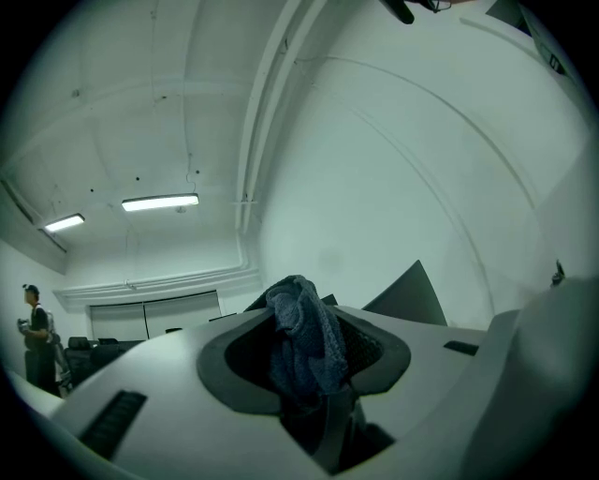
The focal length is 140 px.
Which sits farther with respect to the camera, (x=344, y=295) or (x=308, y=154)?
(x=308, y=154)

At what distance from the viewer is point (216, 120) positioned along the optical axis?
135.8 cm

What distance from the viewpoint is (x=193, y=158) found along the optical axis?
1.658 metres

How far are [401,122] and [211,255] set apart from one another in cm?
328.5

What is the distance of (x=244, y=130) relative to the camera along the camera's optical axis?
118.9 centimetres

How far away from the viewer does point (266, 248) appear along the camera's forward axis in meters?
2.596

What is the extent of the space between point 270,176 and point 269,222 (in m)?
0.743

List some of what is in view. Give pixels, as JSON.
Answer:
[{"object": "cloth", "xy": [304, 342]}]

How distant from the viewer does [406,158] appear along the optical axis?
0.511 m

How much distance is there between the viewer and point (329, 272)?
44.71 inches

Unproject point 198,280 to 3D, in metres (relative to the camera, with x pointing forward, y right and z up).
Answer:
(2.333, -1.949, -0.799)

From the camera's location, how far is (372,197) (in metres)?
0.727

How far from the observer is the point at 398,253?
629 millimetres

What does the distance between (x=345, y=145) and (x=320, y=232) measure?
0.686 meters

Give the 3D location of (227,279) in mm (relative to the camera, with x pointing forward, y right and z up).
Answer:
(2650, -1472, -827)

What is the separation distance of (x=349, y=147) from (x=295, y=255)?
1207mm

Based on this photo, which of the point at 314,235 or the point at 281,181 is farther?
the point at 281,181

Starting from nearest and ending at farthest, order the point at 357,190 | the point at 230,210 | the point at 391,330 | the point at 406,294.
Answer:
the point at 391,330 < the point at 406,294 < the point at 357,190 < the point at 230,210
